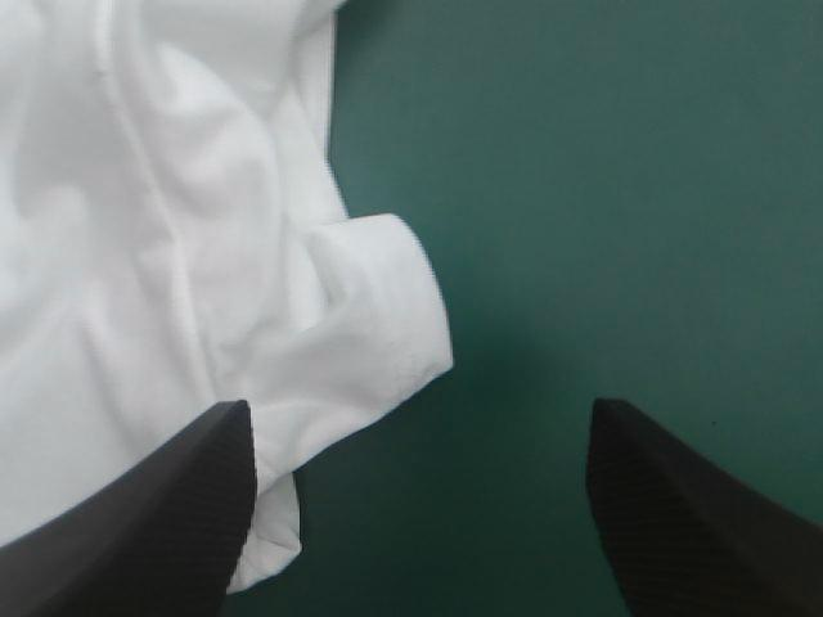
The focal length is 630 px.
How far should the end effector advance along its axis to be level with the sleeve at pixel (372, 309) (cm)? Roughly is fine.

6 cm

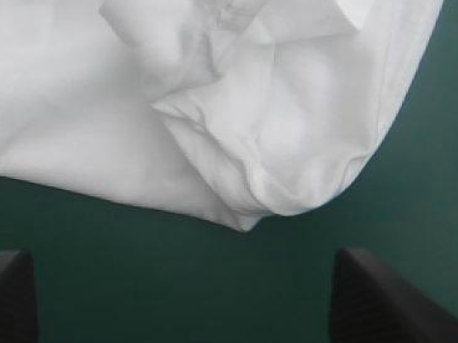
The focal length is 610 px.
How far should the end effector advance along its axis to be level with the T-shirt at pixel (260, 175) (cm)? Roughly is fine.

9 cm

